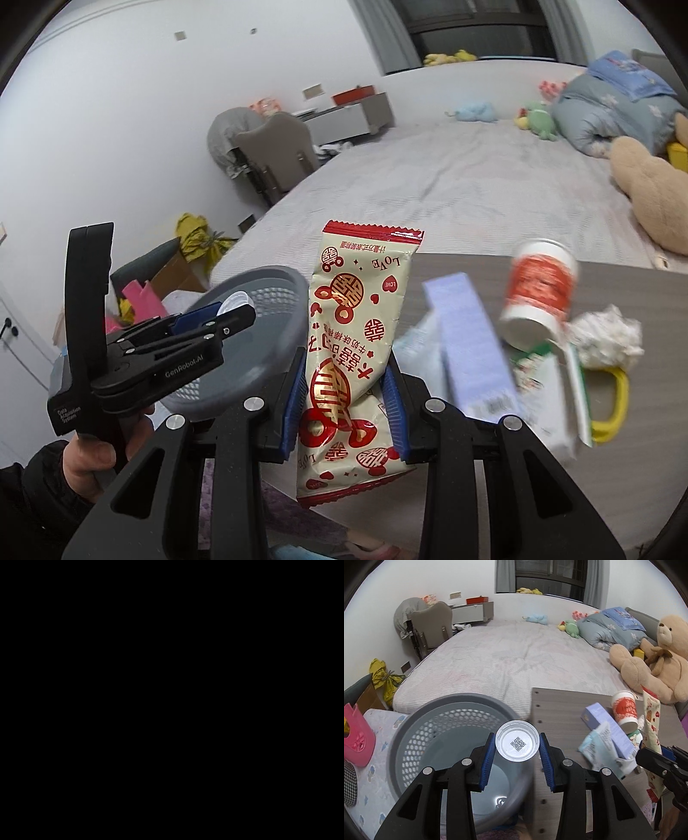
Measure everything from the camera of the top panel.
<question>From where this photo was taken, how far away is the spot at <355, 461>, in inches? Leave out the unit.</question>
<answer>3.2</answer>
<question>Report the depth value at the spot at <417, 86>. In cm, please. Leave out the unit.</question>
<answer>124.4</answer>
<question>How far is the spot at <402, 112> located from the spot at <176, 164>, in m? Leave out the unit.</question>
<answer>1.471</answer>
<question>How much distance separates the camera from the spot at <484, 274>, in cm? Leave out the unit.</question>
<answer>26.7</answer>
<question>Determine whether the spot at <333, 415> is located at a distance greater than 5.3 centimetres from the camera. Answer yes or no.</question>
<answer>yes</answer>
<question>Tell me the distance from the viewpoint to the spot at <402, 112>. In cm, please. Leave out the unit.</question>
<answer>141.5</answer>
